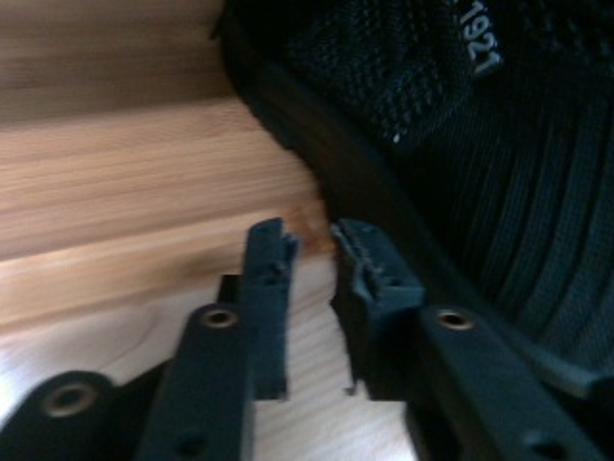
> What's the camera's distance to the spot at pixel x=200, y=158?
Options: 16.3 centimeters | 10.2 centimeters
16.3 centimeters
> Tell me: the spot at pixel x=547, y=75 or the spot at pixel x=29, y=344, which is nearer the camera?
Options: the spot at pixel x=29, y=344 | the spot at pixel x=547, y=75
the spot at pixel x=547, y=75
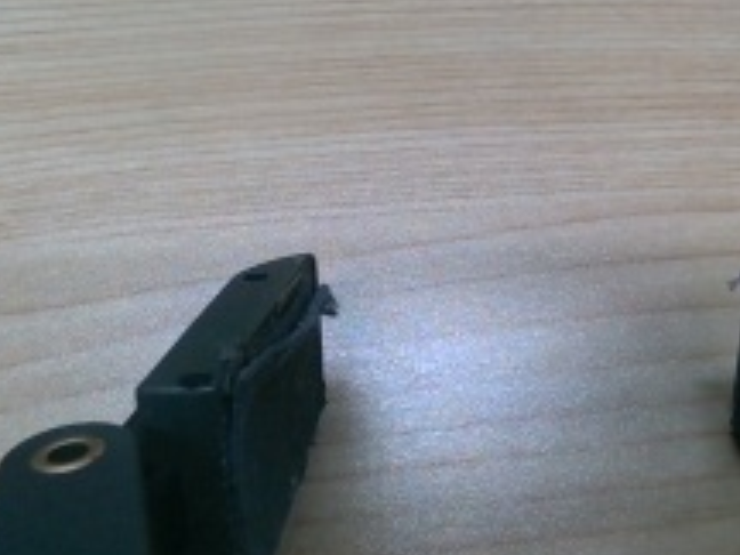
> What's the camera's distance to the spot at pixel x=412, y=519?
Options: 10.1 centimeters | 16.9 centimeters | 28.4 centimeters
10.1 centimeters
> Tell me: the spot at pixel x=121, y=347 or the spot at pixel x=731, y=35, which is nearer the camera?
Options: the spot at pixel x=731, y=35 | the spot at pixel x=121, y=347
the spot at pixel x=121, y=347
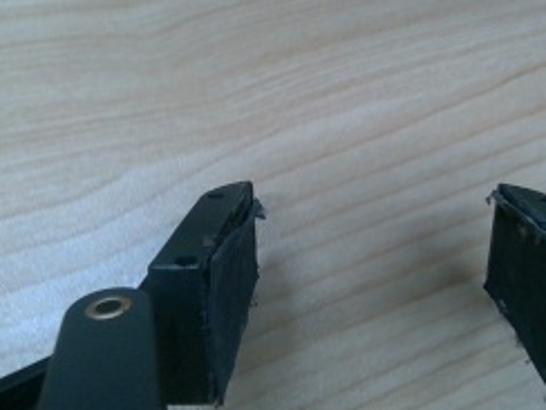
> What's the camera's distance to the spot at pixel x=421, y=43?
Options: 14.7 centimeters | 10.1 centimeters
14.7 centimeters
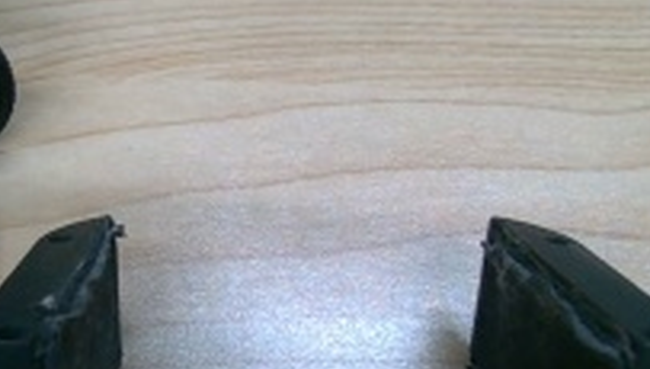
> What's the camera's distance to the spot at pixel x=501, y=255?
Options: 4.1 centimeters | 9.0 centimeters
9.0 centimeters
